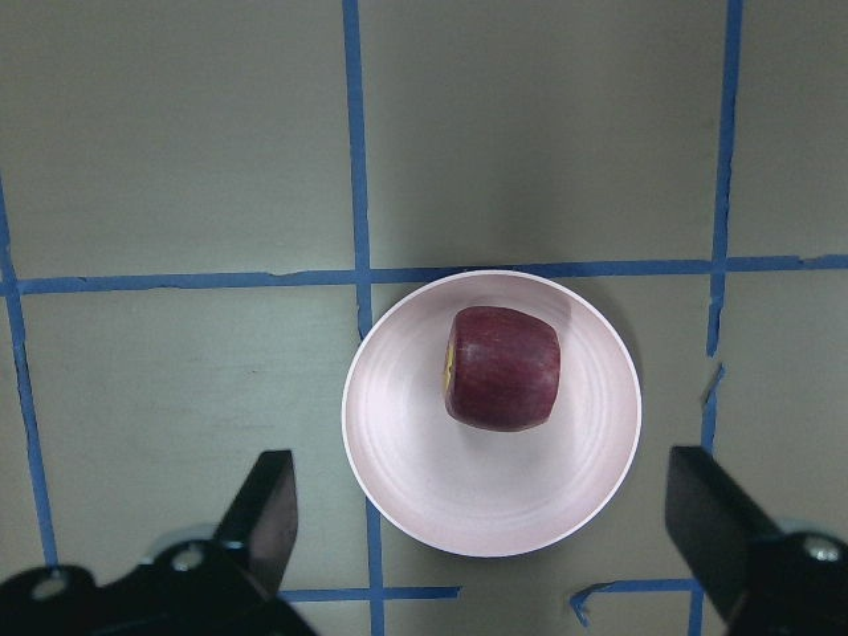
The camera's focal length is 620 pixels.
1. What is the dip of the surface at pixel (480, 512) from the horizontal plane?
24°
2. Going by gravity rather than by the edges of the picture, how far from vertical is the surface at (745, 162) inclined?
90°
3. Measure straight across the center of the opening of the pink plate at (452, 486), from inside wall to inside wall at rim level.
19 cm
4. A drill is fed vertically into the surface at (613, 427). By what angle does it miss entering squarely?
41°
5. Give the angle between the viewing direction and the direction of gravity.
11°
